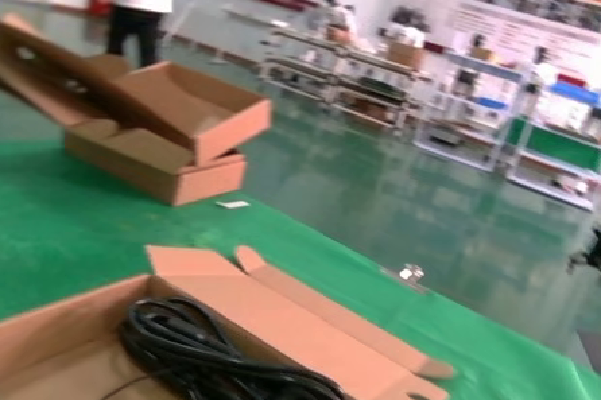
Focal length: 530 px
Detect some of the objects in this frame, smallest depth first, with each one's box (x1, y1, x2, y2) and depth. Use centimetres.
brown cardboard box: [387, 42, 424, 70], 524.5 cm
brown cardboard box: [470, 48, 495, 62], 528.6 cm
brown cardboard box: [326, 26, 353, 46], 573.3 cm

